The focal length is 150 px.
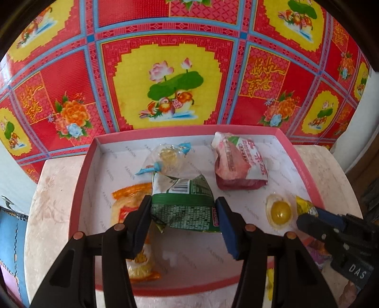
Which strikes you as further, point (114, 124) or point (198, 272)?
point (114, 124)

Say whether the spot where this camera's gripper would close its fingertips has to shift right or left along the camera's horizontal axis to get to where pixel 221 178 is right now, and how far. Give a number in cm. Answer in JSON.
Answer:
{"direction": "right", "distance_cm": 4.0}

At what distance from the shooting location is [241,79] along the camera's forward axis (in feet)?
0.449

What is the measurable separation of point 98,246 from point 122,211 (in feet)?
0.186

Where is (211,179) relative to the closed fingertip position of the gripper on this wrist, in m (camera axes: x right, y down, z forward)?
(0.033, -0.013, 0.040)

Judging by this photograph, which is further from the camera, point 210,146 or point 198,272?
point 210,146

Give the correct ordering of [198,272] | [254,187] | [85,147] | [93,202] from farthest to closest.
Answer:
1. [85,147]
2. [254,187]
3. [93,202]
4. [198,272]

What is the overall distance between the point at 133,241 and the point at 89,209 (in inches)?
3.93

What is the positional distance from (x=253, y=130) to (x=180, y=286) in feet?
0.722

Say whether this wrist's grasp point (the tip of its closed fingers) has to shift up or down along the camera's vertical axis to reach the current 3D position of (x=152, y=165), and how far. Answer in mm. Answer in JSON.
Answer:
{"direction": "up", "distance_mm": 30}

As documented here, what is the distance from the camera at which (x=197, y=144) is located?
202 mm

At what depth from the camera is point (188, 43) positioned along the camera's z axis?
10.3 cm

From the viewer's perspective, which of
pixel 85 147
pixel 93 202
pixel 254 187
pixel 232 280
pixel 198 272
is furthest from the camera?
pixel 85 147

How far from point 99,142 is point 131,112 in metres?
0.062

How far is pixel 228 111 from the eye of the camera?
173mm

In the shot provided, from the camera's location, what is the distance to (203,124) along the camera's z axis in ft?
0.611

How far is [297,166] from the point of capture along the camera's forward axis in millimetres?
166

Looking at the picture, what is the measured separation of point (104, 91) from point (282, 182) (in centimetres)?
25.5

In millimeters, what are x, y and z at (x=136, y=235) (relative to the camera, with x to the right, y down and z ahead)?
(-27, 43, 73)

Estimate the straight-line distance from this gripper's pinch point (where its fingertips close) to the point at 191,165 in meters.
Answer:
0.060

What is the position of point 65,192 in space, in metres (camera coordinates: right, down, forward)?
(-0.158, 0.042, 0.144)

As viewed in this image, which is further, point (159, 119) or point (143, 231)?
point (159, 119)

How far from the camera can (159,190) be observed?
110 mm

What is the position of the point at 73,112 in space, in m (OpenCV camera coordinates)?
(-0.137, -0.060, 0.133)

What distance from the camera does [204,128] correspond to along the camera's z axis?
7.36 inches

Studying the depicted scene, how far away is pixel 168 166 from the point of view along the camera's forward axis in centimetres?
15.3

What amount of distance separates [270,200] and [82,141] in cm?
26.6
